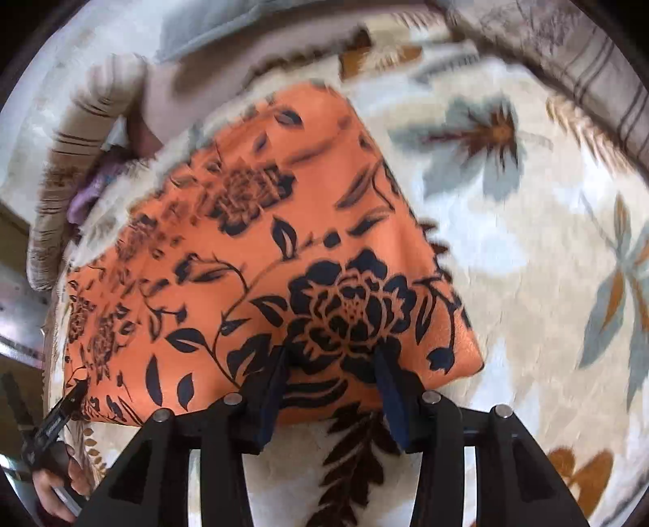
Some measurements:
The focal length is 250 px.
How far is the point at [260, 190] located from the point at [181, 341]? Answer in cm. 12 centimeters
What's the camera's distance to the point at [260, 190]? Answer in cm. 17 centimeters
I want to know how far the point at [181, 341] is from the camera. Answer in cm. 13 centimeters
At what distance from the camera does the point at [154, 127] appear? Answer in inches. 13 inches
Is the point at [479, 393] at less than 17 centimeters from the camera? Yes
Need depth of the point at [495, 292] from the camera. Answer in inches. 5 inches
